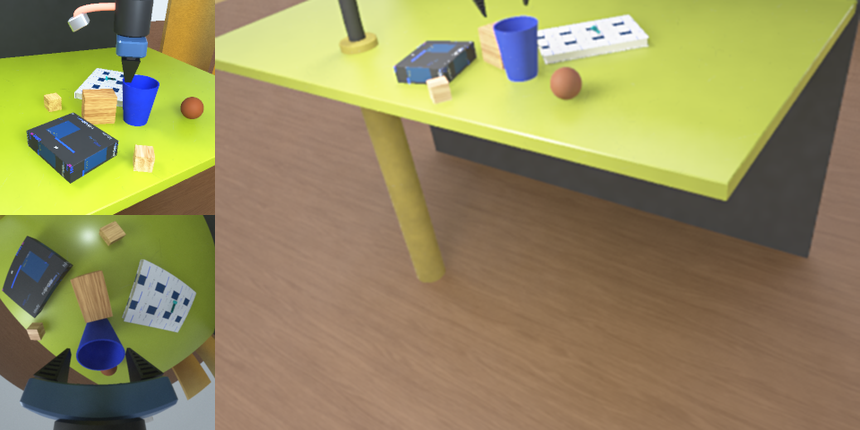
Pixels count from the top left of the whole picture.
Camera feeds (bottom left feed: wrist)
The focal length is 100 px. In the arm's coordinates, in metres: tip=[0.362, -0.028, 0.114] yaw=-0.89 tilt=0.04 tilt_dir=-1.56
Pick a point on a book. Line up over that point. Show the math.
Book: at (158, 299)
Where the gripper would land: (96, 327)
Gap right in the picture ≈ 0.146 m
Gap up in the picture ≈ 0.047 m
Picture right, in the arm's axes = (cos(yaw), sin(yaw)) = (cos(-0.89), sin(-0.89)) = (0.629, -0.777)
Picture up, in the arm's axes = (-sin(yaw), cos(yaw)) = (0.777, 0.629)
Move = gap right · picture right + gap up · picture up = 0.146 · (0.629, -0.777) + 0.047 · (0.777, 0.629) = (0.128, -0.084) m
Target = tip + move = (0.362, -0.028) + (0.128, -0.084) = (0.490, -0.112) m
Distance to move = √(0.128² + (-0.084)²) = 0.153 m
Lined up before the move (within 0.02 m)? 0.153 ≥ 0.02, so no
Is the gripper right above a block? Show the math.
Block: at (92, 296)
Where the gripper would land: (96, 327)
Gap right in the picture ≈ -0.006 m
Gap up in the picture ≈ 0.063 m
Picture right, in the arm's axes = (cos(yaw), sin(yaw)) = (cos(-0.89), sin(-0.89)) = (0.629, -0.777)
Picture up, in the arm's axes = (-sin(yaw), cos(yaw)) = (0.777, 0.629)
Move = gap right · picture right + gap up · picture up = -0.006 · (0.629, -0.777) + 0.063 · (0.777, 0.629) = (0.045, 0.044) m
Target = tip + move = (0.362, -0.028) + (0.045, 0.044) = (0.407, 0.016) m
Distance to move = √(0.045² + 0.044²) = 0.063 m
Lined up (within 0.02 m)? 0.063 ≥ 0.02, so no
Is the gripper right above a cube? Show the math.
Cube: at (111, 233)
Where the gripper would land: (96, 327)
Gap right in the picture ≈ 0.028 m
Gap up in the picture ≈ 0.171 m
Picture right, in the arm's axes = (cos(yaw), sin(yaw)) = (cos(-0.89), sin(-0.89)) = (0.629, -0.777)
Picture up, in the arm's axes = (-sin(yaw), cos(yaw)) = (0.777, 0.629)
Move = gap right · picture right + gap up · picture up = 0.028 · (0.629, -0.777) + 0.171 · (0.777, 0.629) = (0.150, 0.086) m
Target = tip + move = (0.362, -0.028) + (0.150, 0.086) = (0.512, 0.058) m
Distance to move = √(0.150² + 0.086²) = 0.173 m
Lined up (within 0.02 m)? 0.173 ≥ 0.02, so no
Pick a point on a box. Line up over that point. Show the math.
Box: at (35, 275)
Where the gripper would land: (96, 327)
Gap right in the picture ≈ -0.114 m
Gap up in the picture ≈ 0.103 m
Picture right, in the arm's axes = (cos(yaw), sin(yaw)) = (cos(-0.89), sin(-0.89)) = (0.629, -0.777)
Picture up, in the arm's axes = (-sin(yaw), cos(yaw)) = (0.777, 0.629)
Move = gap right · picture right + gap up · picture up = -0.114 · (0.629, -0.777) + 0.103 · (0.777, 0.629) = (0.008, 0.153) m
Target = tip + move = (0.362, -0.028) + (0.008, 0.153) = (0.370, 0.125) m
Distance to move = √(0.008² + 0.153²) = 0.153 m
Lined up before the move (within 0.02 m)? 0.153 ≥ 0.02, so no
